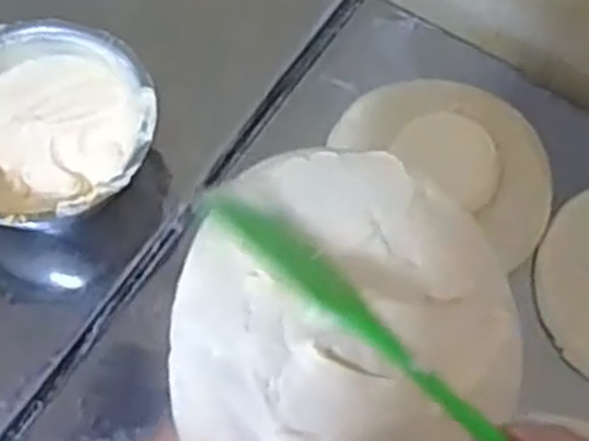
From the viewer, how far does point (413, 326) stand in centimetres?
42.7

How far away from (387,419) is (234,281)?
0.324 feet

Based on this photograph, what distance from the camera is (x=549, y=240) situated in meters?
0.796

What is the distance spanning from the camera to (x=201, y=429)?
37.3cm

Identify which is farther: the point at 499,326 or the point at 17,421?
the point at 17,421

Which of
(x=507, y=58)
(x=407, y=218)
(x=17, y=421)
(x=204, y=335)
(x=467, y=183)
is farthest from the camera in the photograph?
(x=507, y=58)

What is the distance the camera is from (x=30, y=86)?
797 mm

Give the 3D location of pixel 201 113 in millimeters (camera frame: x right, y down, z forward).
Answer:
(-87, -100, 842)

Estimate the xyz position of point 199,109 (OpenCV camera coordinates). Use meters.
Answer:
(-0.089, -0.103, 0.844)

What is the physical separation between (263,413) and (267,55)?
527 millimetres

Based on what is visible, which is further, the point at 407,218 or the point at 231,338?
the point at 407,218

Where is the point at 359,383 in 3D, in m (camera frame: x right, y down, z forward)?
(0.029, 0.073, 0.406)

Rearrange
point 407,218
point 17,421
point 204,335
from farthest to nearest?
point 17,421, point 407,218, point 204,335

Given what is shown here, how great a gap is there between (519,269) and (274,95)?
27.0 cm

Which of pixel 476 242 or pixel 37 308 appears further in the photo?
pixel 37 308

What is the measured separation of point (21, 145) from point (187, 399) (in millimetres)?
467

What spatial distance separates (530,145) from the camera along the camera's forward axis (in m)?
0.819

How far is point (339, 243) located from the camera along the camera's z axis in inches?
16.34

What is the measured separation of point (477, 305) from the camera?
1.520 ft

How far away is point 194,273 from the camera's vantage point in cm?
38.3

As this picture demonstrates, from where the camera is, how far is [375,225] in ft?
1.425

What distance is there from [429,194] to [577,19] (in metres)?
0.434

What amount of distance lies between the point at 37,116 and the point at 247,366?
46.1 centimetres
